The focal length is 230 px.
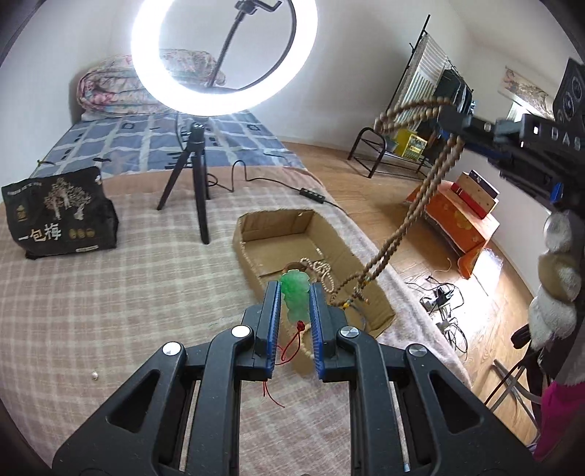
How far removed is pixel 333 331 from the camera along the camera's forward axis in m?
0.08

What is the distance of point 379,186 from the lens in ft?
5.83

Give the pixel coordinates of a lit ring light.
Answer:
[223,59]

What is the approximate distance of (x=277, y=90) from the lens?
303 mm

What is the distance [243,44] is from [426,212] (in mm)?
1797

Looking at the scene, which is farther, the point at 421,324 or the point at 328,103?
the point at 328,103

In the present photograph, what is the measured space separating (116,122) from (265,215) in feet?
2.90

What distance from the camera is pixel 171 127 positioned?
29.19 inches

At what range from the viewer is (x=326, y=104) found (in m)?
1.75

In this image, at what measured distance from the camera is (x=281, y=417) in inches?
8.12

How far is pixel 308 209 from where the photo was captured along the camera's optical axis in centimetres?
43.4

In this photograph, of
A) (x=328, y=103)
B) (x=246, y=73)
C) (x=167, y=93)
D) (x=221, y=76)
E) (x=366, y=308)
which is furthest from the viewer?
(x=328, y=103)

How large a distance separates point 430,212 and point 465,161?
1.58m

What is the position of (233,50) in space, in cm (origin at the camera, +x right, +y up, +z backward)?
(-40.2, 120.3, -111.1)

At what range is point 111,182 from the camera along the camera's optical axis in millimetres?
397

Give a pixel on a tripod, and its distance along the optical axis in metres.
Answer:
(199, 185), 0.347 metres

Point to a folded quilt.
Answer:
(109, 91)

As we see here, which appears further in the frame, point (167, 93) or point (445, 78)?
point (445, 78)

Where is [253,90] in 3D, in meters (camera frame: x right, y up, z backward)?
(-0.059, 0.209, -0.287)

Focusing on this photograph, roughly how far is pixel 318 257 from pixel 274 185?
0.26m

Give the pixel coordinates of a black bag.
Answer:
(60, 216)
